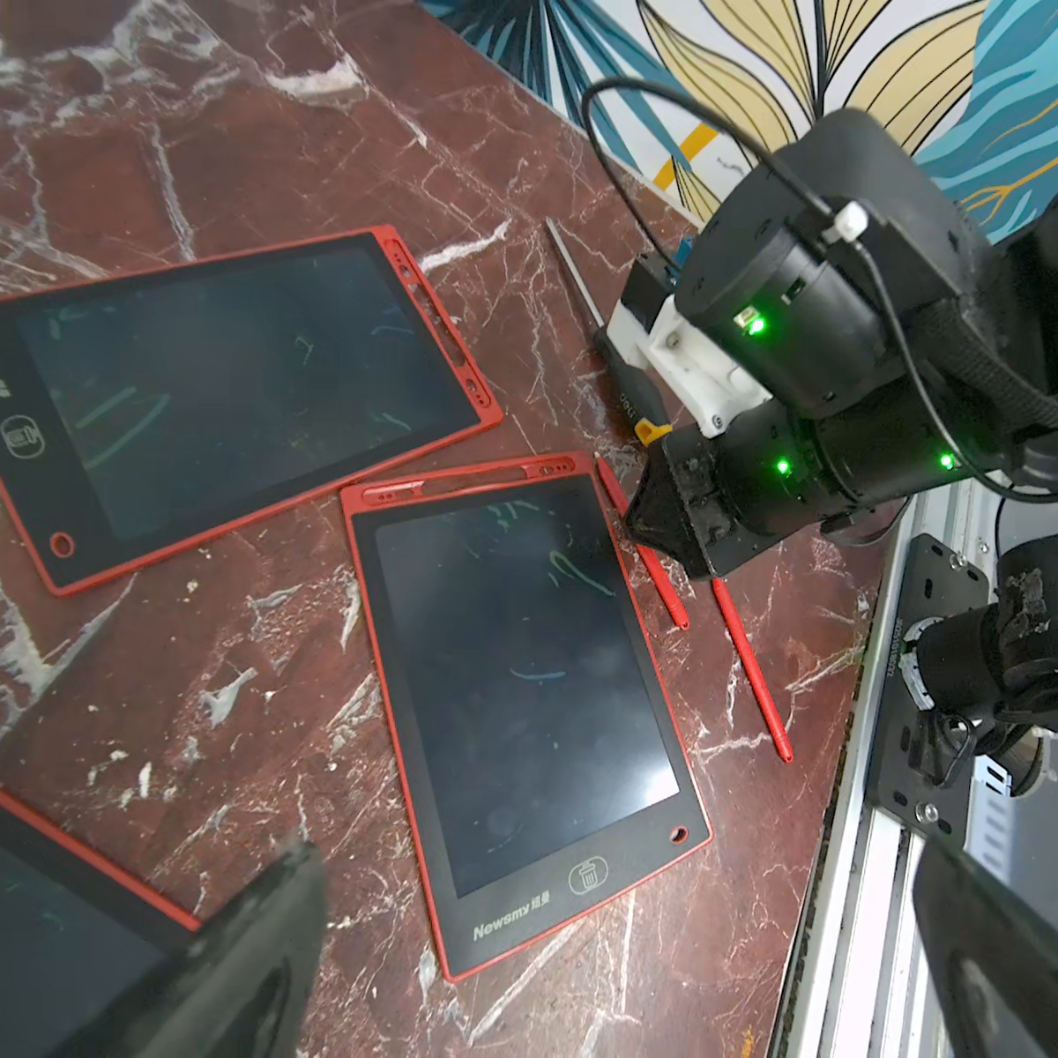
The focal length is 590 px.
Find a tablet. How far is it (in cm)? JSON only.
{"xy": [171, 398], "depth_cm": 29.6}
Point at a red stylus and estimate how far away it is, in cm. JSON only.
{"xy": [723, 597], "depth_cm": 37.6}
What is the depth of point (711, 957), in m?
0.301
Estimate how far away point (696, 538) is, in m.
0.264
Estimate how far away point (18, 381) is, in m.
0.273
